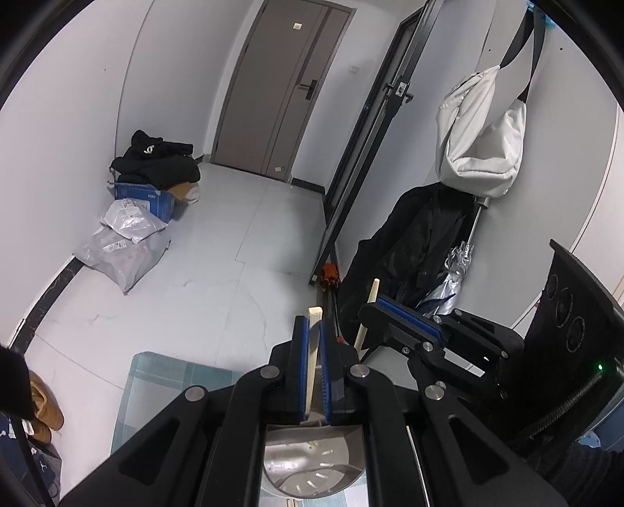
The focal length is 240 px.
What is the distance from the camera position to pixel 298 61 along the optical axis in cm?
161.4

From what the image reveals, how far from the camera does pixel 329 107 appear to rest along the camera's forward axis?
190.2 cm

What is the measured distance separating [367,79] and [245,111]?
1.207 m

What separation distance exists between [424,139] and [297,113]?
66.26 inches

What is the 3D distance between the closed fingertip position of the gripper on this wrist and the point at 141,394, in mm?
286

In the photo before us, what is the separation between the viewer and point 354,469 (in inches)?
6.47

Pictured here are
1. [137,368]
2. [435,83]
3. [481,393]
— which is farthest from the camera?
[435,83]

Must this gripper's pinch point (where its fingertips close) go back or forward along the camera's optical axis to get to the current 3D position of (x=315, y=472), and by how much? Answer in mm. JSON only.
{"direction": "forward", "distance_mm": 27}

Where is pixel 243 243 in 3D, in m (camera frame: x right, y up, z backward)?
(-0.383, 0.126, -1.310)

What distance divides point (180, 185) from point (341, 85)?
1714mm

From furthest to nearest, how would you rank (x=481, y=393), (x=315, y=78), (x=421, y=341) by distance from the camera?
(x=315, y=78), (x=421, y=341), (x=481, y=393)

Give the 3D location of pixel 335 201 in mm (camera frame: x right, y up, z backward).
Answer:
(218, 575, -2075)

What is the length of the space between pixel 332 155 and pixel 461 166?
2094 mm

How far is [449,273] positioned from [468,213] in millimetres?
131

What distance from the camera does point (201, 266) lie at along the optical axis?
105.5 centimetres

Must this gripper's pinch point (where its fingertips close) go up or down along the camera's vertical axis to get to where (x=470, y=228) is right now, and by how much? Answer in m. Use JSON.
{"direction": "up", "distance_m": 0.113}

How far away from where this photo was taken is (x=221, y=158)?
2195 millimetres

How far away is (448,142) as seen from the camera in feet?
1.083

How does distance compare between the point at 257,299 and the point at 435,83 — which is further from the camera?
the point at 257,299

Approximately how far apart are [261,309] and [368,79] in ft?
7.211

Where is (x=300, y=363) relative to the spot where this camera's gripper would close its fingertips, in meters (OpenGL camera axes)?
(-0.004, 0.001, 0.051)

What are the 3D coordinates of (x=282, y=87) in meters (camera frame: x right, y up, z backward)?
(-0.265, 1.665, -1.776)

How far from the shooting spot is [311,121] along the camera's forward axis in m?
2.001

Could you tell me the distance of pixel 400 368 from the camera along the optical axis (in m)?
0.576

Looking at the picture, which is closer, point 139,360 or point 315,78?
point 139,360

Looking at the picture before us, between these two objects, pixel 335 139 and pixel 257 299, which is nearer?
pixel 257 299

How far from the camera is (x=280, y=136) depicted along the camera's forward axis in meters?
2.088
